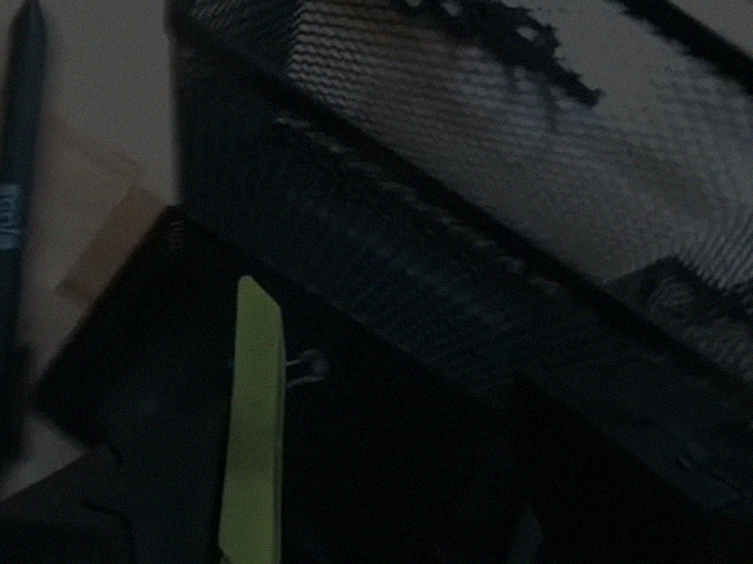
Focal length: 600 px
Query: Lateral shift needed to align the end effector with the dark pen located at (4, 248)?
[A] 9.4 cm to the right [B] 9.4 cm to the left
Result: B
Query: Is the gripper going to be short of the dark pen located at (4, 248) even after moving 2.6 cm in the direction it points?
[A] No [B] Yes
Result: B
